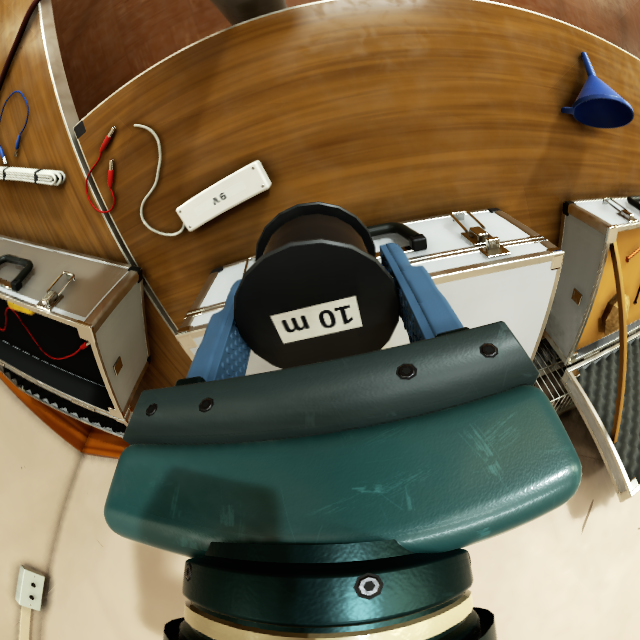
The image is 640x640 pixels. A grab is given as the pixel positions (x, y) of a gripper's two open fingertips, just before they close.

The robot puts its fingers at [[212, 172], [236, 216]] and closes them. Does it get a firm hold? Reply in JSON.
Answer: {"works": true}

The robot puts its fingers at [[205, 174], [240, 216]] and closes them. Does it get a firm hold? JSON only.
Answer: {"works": true}

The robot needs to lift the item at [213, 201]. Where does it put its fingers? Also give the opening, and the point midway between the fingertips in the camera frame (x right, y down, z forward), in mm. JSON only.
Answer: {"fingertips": [[212, 175], [234, 213]], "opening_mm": 62, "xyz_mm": [-128, -167, 330]}

